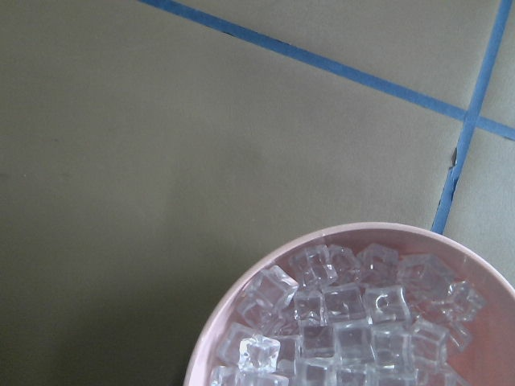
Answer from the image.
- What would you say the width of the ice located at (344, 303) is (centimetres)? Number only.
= 2.3
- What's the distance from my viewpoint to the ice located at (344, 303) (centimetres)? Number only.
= 23.7
